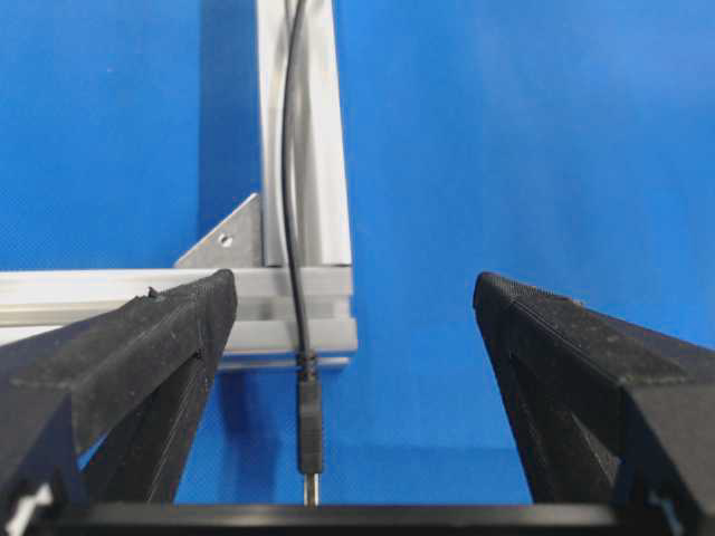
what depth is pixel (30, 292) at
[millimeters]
221 mm

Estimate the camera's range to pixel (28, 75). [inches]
11.1 in

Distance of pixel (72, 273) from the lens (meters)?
0.225 m

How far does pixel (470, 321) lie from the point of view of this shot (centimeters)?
27.3 cm

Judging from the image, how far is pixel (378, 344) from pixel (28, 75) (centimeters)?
17.5 cm

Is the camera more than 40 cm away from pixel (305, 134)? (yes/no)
no

